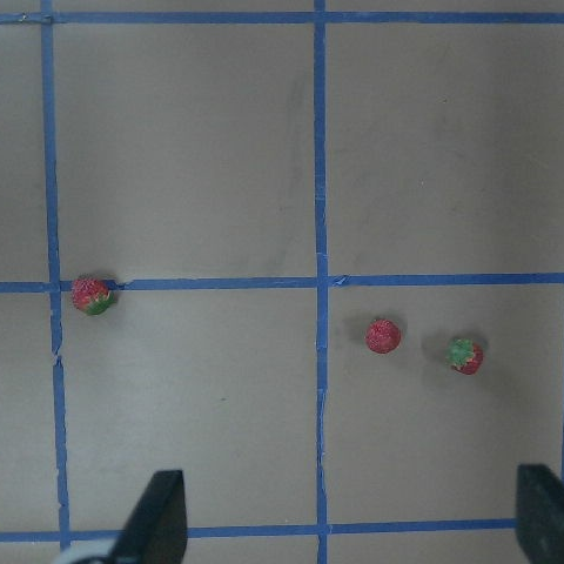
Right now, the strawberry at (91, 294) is 0.371 metres from the gripper tips.
